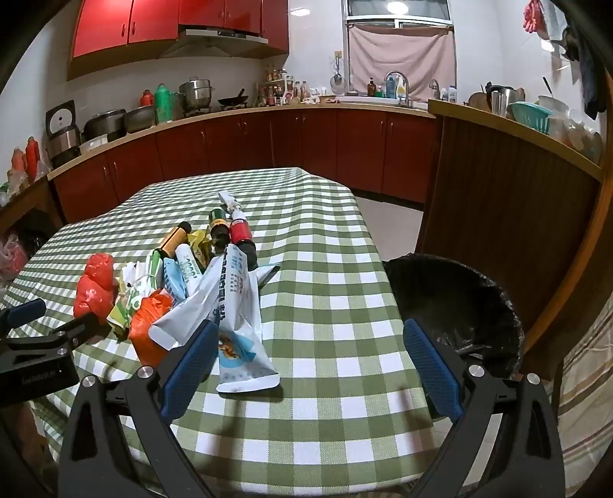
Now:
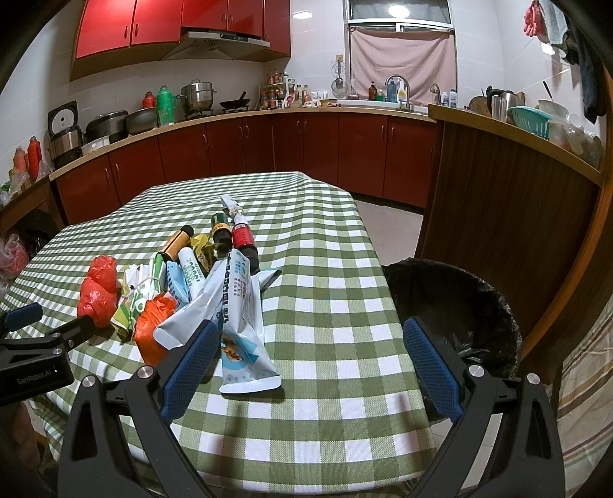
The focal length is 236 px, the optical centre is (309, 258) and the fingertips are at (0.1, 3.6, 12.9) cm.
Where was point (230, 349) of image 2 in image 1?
[227, 347]
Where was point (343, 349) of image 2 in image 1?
[343, 346]
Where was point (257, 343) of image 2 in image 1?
[255, 340]
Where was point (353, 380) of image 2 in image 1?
[353, 378]
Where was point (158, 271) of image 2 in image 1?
[155, 268]
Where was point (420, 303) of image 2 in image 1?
[421, 297]
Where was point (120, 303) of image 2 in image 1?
[117, 301]
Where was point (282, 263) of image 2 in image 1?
[280, 259]
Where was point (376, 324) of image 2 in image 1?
[377, 320]
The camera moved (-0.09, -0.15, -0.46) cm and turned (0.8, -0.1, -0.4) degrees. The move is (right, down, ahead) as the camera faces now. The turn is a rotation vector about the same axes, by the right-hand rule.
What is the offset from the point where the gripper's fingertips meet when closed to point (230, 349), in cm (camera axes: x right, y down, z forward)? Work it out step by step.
Same point in image 1: (227, 347)
Lens distortion: small
With the camera's turn undone = (227, 347) rotated by (-0.8, 0.1, 0.4) degrees = (226, 350)
Parallax in x = 226 - 230 = -4 px, too small to triangulate
Depth ~ 13.9 cm
Right of the camera ~ -5.1 cm
Down from the camera ~ 5.9 cm
Offset = (right, down, depth) - fingertips = (-5.1, 5.9, 13.9) - (0.1, 3.6, 12.9) = (-5.2, 2.3, 1.0) cm
Would closing now pinch that exact spot? no
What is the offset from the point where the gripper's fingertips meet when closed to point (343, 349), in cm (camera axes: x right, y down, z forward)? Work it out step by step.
Same point in image 1: (343, 346)
Lens distortion: small
With the camera's turn undone = (343, 346) rotated by (-0.8, 0.1, 0.4) degrees = (343, 350)
Parallax in y = 350 - 349 = 1 px, too small to triangulate
Depth ~ 15.5 cm
Right of the camera ~ 2.3 cm
Down from the camera ~ 6.3 cm
Offset = (right, down, depth) - fingertips = (2.3, 6.3, 15.5) - (0.1, 3.6, 12.9) = (2.2, 2.7, 2.6) cm
Would closing now pinch that exact spot? no
